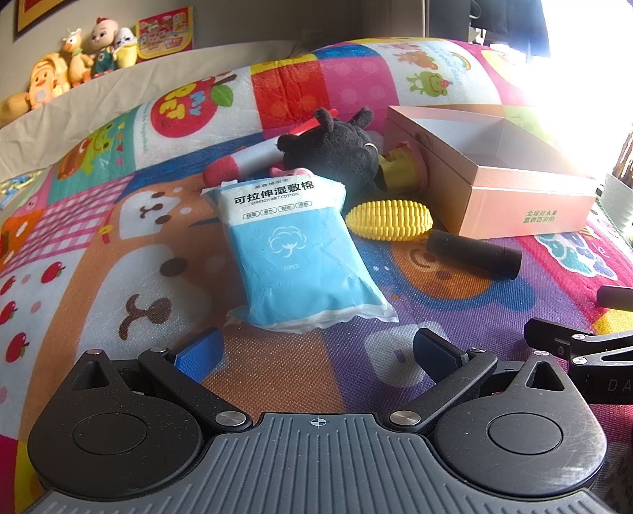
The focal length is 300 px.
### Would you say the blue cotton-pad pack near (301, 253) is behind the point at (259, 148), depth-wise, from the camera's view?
Nope.

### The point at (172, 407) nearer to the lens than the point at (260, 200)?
Yep.

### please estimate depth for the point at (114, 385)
The depth is 0.064 m.

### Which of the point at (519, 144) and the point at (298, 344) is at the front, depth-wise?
The nearer one is the point at (298, 344).

